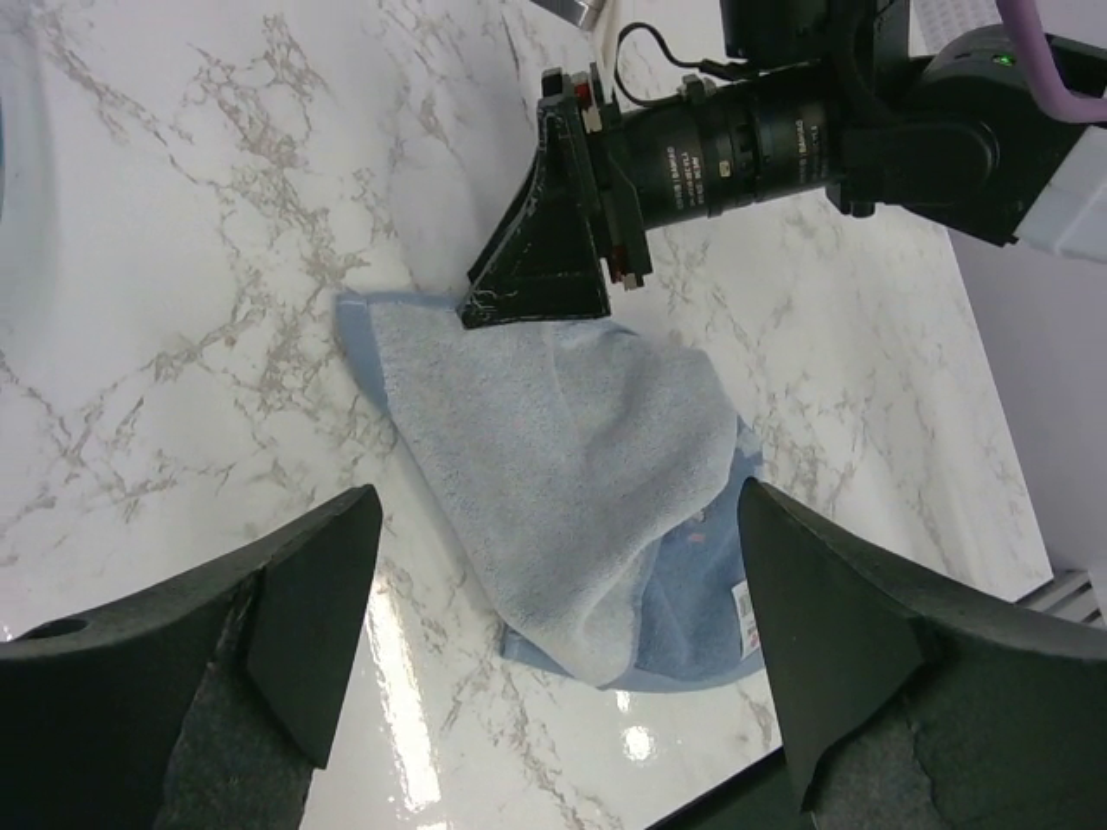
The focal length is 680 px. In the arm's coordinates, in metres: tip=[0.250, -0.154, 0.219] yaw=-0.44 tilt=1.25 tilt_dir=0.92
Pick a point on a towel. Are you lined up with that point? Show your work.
Towel: at (575, 445)
Where the gripper would land if lowered vertically: (330, 573)
Offset right in the picture ≈ 0.132 m
Offset up in the picture ≈ 0.080 m
Picture right, in the arm's axes = (cos(yaw), sin(yaw)) = (cos(-0.44), sin(-0.44)) = (0.905, -0.426)
Picture up, in the arm's axes = (-sin(yaw), cos(yaw)) = (0.426, 0.905)
Move = offset right × picture right + offset up × picture up = 0.132 × (0.905, -0.426) + 0.080 × (0.426, 0.905) = (0.154, 0.016) m
Target = tip + move = (0.250, -0.154) + (0.154, 0.016) = (0.404, -0.138) m
Length of the move = √(0.154² + 0.016²) = 0.155 m
Lined up (within 0.02 m)? 0.155 ≥ 0.02, so no
